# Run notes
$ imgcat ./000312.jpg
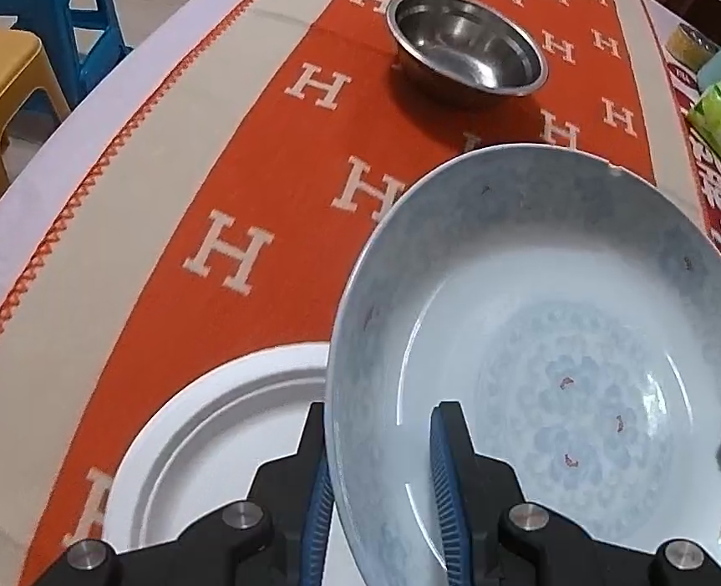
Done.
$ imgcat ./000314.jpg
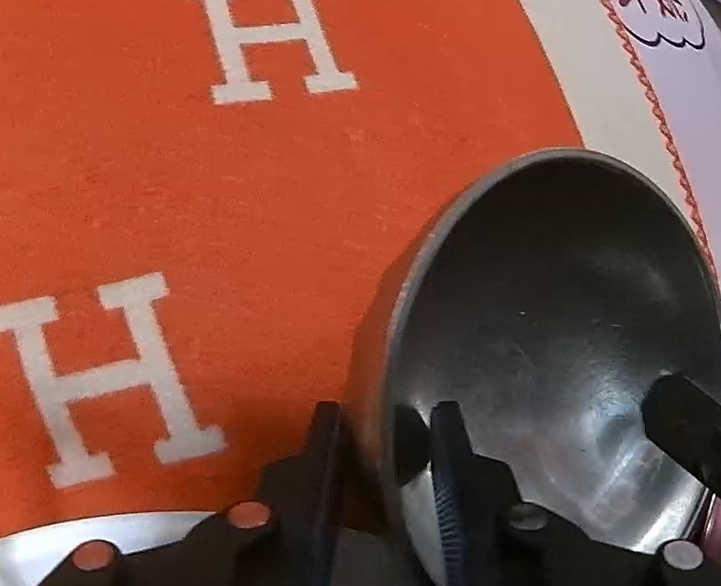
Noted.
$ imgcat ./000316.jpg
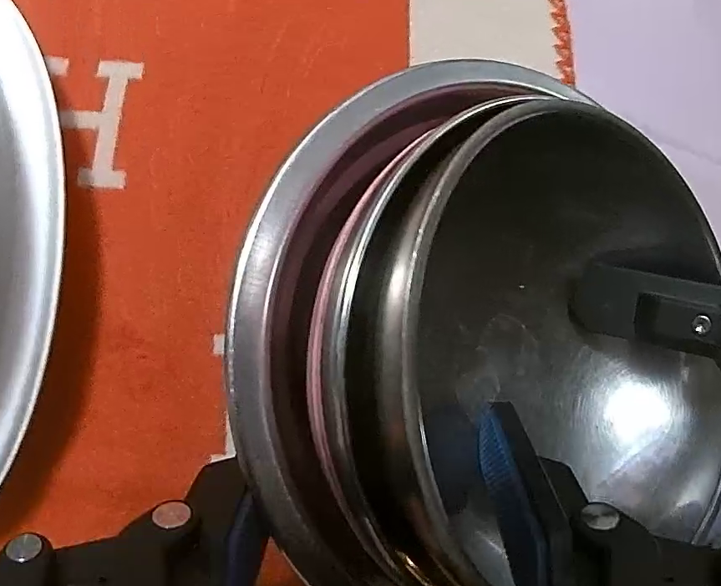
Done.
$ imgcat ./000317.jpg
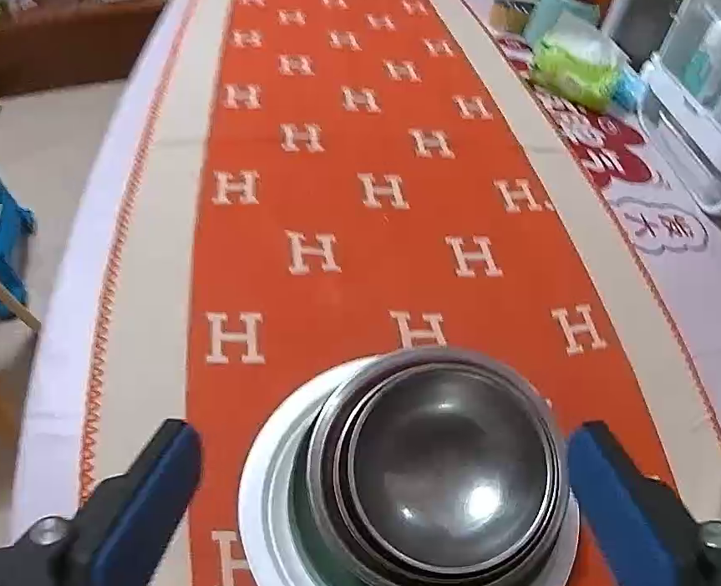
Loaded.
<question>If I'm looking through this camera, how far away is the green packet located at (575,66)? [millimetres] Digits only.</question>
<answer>658</answer>
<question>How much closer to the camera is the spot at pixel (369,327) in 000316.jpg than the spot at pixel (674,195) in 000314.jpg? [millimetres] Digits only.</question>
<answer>129</answer>
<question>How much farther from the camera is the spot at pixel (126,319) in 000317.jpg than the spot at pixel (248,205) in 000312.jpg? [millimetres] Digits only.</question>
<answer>61</answer>
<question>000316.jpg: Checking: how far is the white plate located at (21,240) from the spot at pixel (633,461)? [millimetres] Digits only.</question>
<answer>187</answer>
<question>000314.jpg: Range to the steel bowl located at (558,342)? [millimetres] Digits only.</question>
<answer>133</answer>
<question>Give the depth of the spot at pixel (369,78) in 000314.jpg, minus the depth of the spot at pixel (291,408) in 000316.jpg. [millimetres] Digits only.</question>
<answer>59</answer>
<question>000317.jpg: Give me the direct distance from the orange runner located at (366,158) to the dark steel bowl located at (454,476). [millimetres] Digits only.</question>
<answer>373</answer>
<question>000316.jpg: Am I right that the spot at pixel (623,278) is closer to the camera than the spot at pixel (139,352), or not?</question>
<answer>yes</answer>
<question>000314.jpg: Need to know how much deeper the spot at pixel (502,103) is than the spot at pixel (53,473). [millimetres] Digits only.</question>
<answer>74</answer>
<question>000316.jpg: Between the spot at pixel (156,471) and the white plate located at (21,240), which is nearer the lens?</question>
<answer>white plate located at (21,240)</answer>
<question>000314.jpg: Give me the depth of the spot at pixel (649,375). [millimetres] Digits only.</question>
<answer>131</answer>
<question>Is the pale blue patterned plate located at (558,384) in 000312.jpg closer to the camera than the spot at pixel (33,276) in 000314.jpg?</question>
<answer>no</answer>
